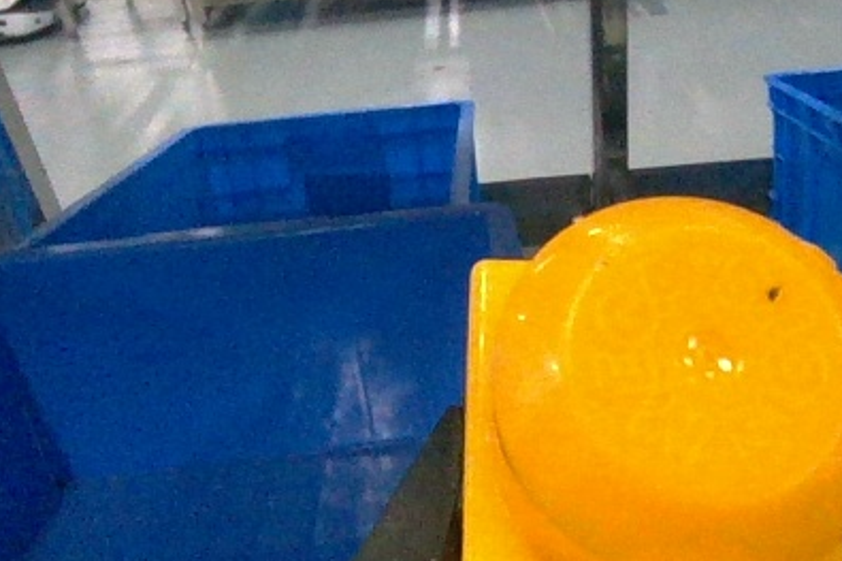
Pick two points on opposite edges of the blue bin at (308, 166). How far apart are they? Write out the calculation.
True size ≈ 33.3 cm
Opposite edges: (100, 188), (471, 150)
Size in pixels = sqrt((471 - 100)^2 + (188 - 150)^2) = 373 px
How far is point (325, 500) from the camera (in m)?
0.55
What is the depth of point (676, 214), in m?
0.07
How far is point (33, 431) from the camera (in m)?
0.57
